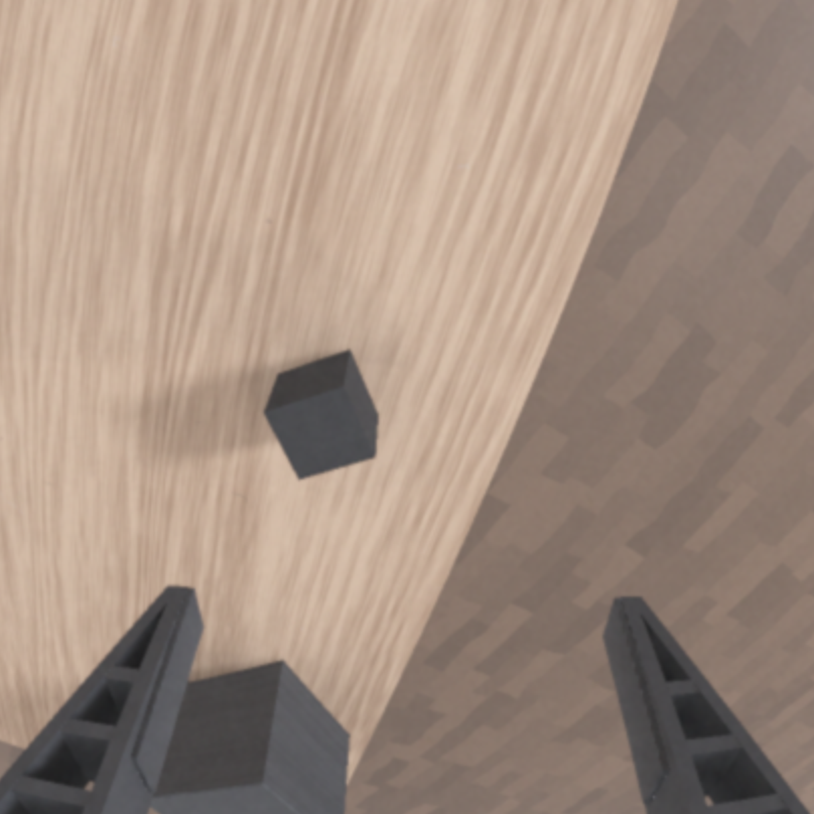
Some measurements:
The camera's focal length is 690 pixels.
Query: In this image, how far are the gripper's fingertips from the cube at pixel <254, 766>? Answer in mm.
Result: ~135 mm.
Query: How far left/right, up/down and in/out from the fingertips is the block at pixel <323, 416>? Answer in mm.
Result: 21 mm left / 5 mm up / 64 mm forward.
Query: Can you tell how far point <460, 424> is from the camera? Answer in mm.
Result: ~201 mm.
